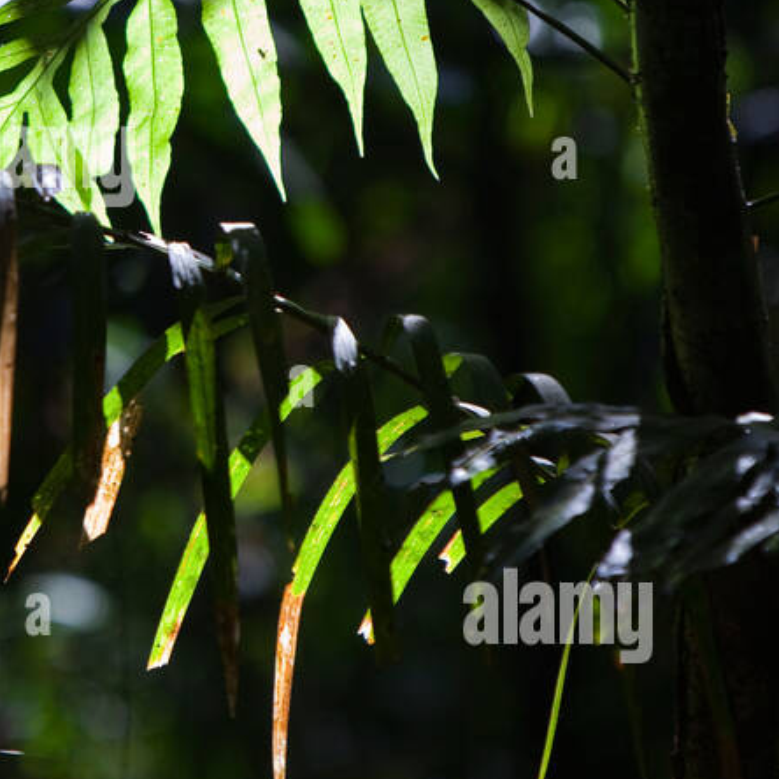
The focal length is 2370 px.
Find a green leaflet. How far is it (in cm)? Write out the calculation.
Position in the image: (216, 497)
Edges: (195, 286), (235, 711)
Span in pixels = √((235 − 195)² + (711 − 286)²) = 427 px
True span ≈ 19.9 cm
Distance from the camera = focal length × true span ÷ span in pixels = 2370 × 19.9 ÷ 427 = 110.5 cm
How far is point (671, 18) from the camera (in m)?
1.219
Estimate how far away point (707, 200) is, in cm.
121.8
